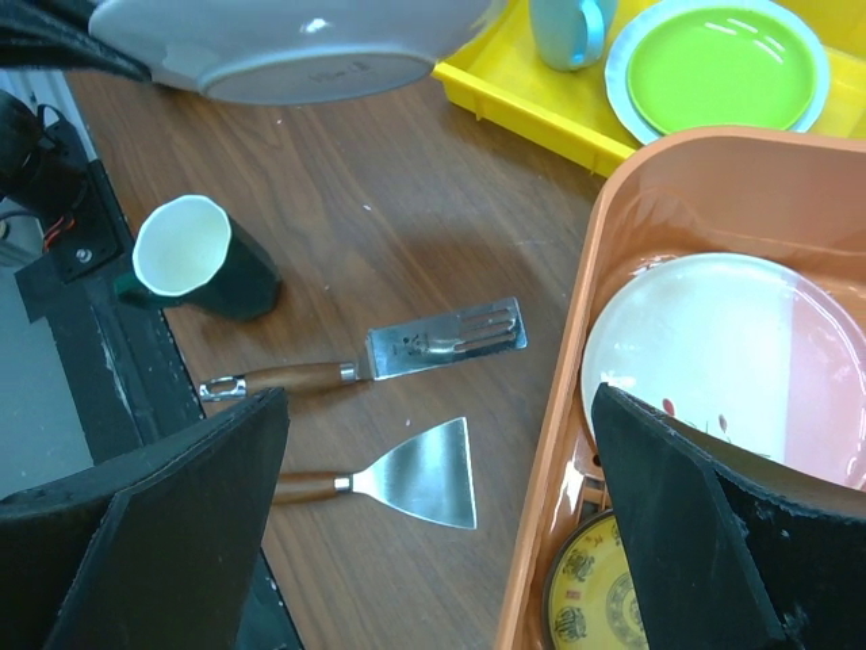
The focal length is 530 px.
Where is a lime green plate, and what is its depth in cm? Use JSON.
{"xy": [717, 64], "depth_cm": 46.2}
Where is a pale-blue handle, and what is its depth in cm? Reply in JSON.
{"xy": [597, 27], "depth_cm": 42.6}
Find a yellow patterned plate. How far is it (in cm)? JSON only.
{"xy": [590, 599], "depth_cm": 36.7}
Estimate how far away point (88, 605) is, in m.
0.067
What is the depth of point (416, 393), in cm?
46.5
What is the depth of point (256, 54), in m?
0.243
